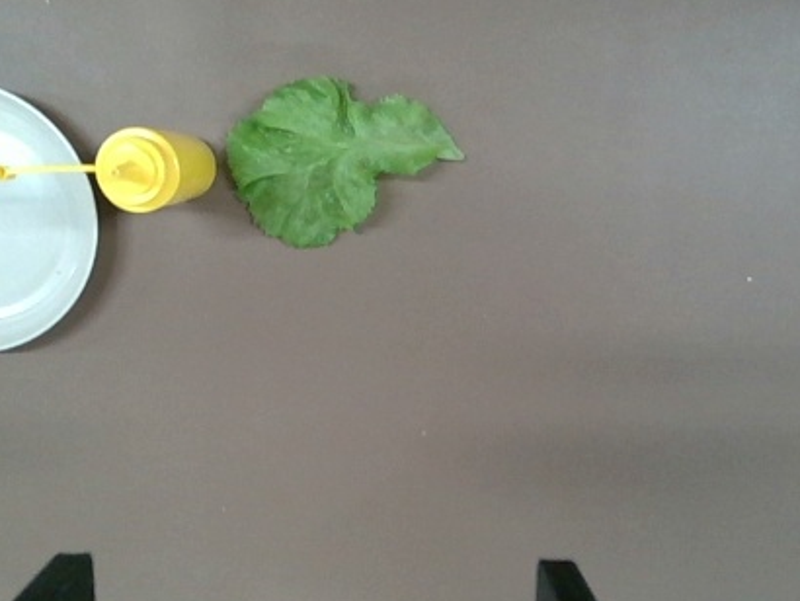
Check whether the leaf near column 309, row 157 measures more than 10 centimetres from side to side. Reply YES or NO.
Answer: YES.
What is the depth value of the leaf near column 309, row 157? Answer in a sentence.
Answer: It's roughly 55.2 centimetres from the lens.
